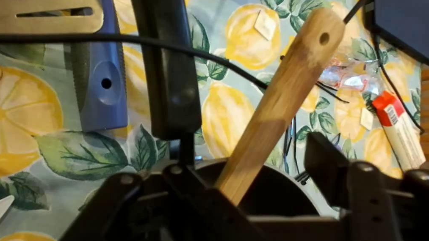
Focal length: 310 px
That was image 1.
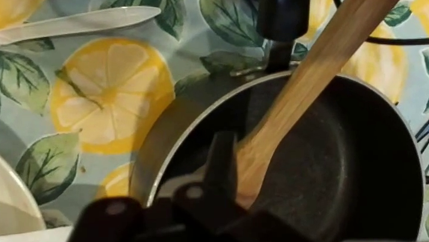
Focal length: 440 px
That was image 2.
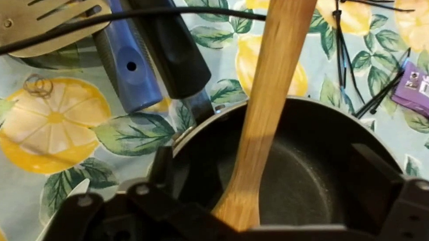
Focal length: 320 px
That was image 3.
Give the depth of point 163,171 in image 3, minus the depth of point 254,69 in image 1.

-19.5 centimetres

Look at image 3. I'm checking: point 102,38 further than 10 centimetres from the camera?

Yes

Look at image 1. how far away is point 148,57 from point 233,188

Roughly 8.7 centimetres

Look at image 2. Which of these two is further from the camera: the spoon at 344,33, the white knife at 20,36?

The white knife

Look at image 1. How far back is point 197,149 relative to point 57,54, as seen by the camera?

Roughly 6.2 centimetres

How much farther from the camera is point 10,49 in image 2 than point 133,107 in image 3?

3.9 centimetres

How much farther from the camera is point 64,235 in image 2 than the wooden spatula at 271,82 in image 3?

9.0 centimetres

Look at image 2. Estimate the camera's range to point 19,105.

Roughly 28.3 centimetres

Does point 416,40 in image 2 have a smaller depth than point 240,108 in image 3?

No

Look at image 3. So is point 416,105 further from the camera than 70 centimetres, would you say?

No

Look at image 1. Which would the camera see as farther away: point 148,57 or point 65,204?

Point 65,204

